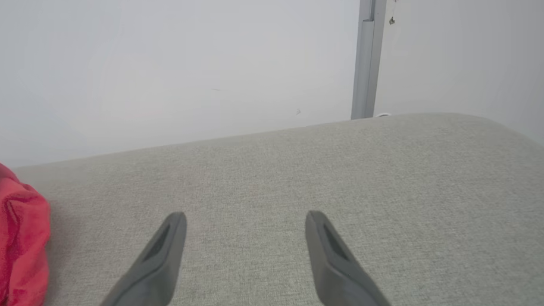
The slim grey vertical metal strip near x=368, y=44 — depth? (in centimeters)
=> It's 60.0 centimeters away.
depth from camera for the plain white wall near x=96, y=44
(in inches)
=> It's 18.5 inches away.
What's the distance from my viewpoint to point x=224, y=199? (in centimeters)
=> Estimated at 27.0 centimeters.
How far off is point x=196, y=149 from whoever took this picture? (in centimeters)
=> Roughly 36.9 centimeters.
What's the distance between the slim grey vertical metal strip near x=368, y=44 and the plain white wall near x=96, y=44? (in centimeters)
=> Roughly 49.2 centimeters.
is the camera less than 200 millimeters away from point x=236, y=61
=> no
